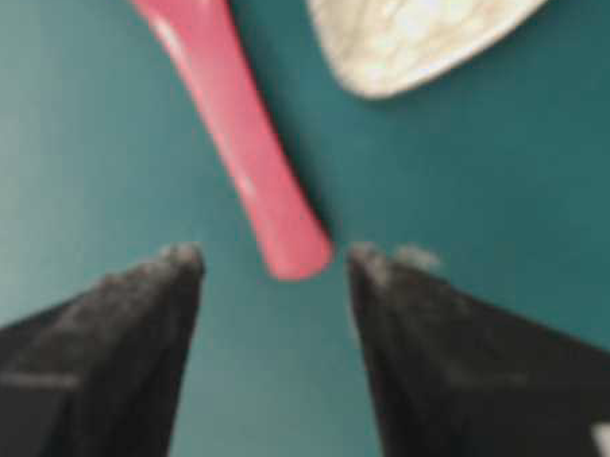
So is the spot at 275,388 further from the camera than 200 millimetres, would you say? Format: JSON

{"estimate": true}

camera to the spot at 177,139 distance pls
(in mm) Format: JSON

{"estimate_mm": 210}

As seen in the photo, which lies farther from the camera: the pink-red spoon at 230,113 or the spot at 354,398? Format: JSON

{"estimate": "spot at 354,398"}

i need the depth for the handle at 243,139
(in mm) Format: JSON

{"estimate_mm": 205}

From where this photo was taken, how far away is the spot at 562,72, in mm? Format: JSON

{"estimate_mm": 219}

How far into the scene is the spot at 435,84, counting from the camera, in mm? Format: JSON

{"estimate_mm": 215}

Kindly provide the distance between the spot at 560,178 and the pink-red spoon at 230,113. (in mm) Format: JSON

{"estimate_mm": 93}

